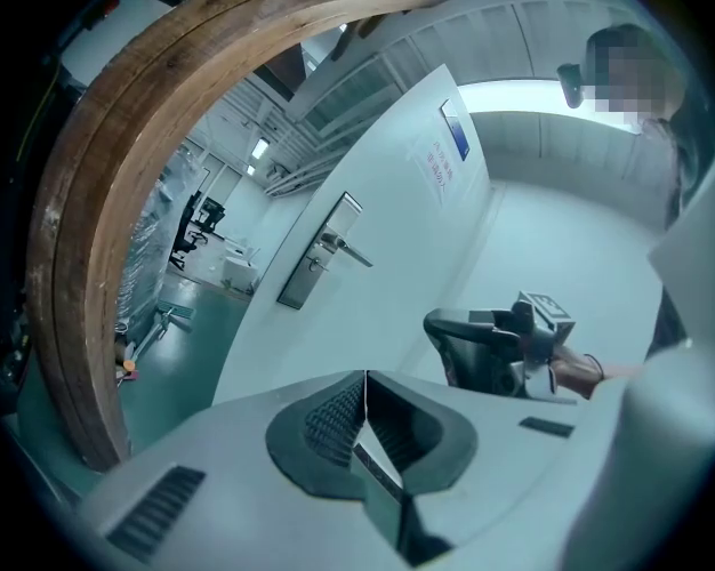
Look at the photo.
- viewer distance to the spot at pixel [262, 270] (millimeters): 3509
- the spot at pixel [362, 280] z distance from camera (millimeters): 563
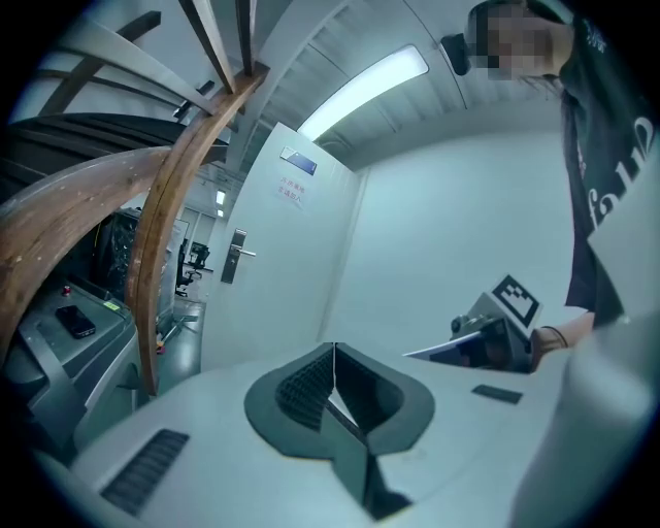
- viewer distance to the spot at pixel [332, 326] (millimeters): 1226
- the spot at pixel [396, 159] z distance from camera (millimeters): 1134
